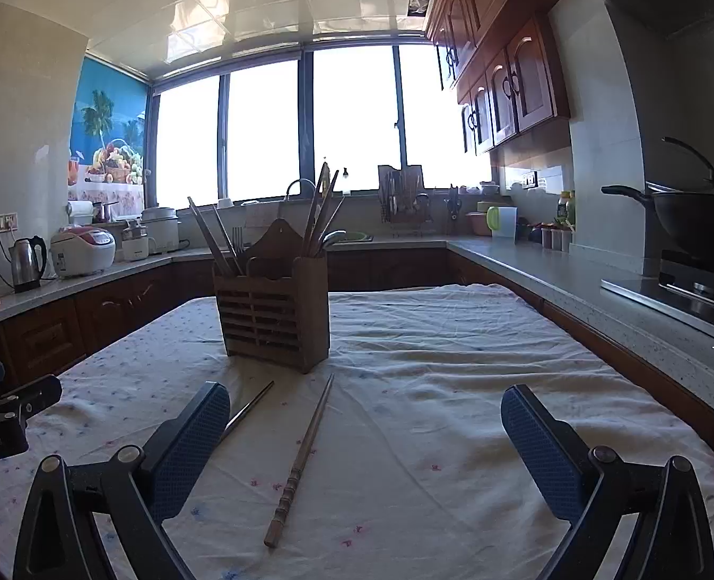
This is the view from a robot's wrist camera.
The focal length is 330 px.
The distance from the camera to the point at (190, 164) is 86.0 inches.
The distance separating the point at (467, 275) and the point at (424, 362) is roughly 31.7 inches.
Out of the point at (567, 102) and the point at (426, 19), closest to the camera is the point at (567, 102).
